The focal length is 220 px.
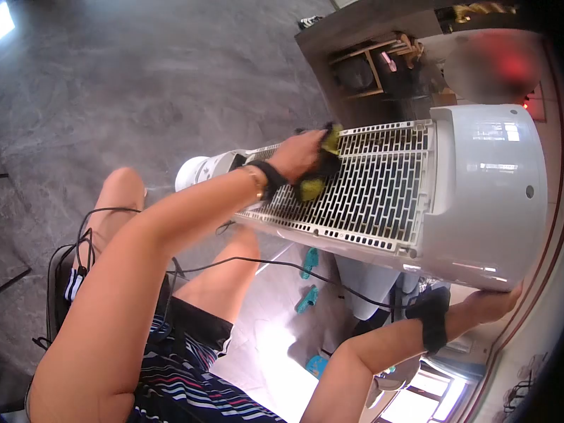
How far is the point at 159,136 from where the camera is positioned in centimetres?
78.3

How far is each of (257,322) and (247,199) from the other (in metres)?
1.181

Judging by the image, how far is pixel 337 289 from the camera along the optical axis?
1625 millimetres

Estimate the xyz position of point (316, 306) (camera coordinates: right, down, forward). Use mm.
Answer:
(274, 715, 1526)

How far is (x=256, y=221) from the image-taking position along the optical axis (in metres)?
0.467

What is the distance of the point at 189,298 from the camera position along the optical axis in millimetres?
439

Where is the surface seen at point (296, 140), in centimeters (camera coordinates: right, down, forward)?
(2.5, -11.7, 34.7)

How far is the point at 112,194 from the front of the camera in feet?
1.215

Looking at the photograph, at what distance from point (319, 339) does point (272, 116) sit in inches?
68.84

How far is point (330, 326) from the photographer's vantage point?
1.660 meters

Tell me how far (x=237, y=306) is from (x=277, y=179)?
37.0 centimetres

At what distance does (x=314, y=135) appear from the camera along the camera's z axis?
1.131ft

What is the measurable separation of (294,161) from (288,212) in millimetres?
111

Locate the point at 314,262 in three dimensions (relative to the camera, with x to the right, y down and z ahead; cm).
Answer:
(22.3, 34.4, 142.4)

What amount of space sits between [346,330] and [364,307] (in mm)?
565

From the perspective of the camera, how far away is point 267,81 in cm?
108.8

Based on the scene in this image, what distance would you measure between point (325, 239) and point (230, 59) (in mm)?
1093

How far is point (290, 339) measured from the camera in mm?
1438
